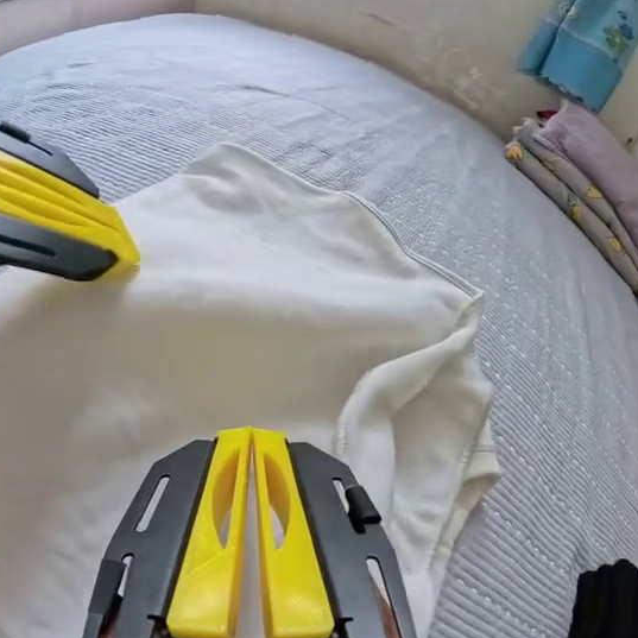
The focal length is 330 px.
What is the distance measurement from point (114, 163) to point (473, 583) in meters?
0.503

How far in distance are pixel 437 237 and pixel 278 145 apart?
0.751 feet

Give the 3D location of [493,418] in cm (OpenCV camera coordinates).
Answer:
(15.8, 7.7, 27.2)

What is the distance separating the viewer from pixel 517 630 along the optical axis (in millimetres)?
164

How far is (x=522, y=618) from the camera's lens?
0.171 m

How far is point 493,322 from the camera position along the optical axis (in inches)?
13.99

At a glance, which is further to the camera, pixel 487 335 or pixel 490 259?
pixel 490 259

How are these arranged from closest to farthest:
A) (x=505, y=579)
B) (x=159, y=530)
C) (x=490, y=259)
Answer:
(x=159, y=530), (x=505, y=579), (x=490, y=259)

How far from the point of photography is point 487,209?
0.568 metres

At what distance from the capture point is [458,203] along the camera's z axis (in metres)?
0.520

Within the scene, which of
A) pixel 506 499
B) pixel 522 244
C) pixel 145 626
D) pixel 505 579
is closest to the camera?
pixel 145 626

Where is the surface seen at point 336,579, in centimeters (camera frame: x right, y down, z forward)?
(0.6, 5.3, 5.5)

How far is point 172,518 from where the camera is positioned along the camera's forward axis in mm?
64

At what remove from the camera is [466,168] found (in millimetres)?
676

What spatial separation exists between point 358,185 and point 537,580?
457 mm

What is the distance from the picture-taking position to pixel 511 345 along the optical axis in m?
0.349

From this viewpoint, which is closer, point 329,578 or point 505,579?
point 329,578

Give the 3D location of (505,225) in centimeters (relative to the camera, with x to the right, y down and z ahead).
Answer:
(32.9, -18.3, 56.2)

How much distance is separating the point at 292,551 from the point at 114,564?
0.136ft

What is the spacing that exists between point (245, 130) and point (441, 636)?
0.571 meters

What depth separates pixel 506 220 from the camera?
1.910 ft

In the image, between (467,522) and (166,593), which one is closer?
(166,593)

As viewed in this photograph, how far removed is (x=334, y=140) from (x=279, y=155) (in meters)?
0.130
